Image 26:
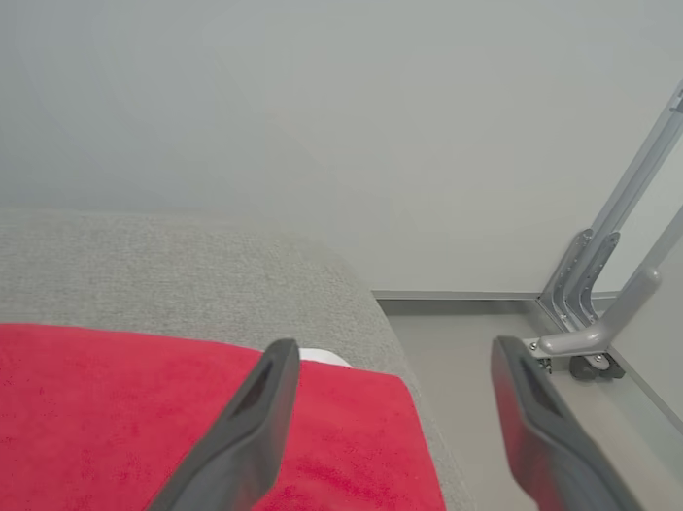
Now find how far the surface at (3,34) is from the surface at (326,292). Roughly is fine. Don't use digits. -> thirty-eight centimetres
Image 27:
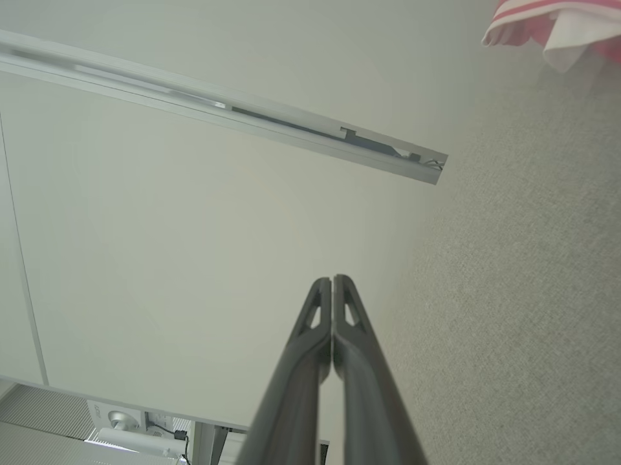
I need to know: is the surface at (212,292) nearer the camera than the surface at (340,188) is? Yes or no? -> no
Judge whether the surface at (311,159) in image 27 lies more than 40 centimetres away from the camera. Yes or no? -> yes
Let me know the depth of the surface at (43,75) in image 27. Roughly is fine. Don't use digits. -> seventy-two centimetres
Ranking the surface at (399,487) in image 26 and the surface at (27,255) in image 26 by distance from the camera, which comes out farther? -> the surface at (27,255) in image 26
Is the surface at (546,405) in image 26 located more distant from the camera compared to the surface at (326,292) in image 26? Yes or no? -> no
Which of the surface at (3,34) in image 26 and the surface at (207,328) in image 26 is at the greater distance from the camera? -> the surface at (3,34) in image 26
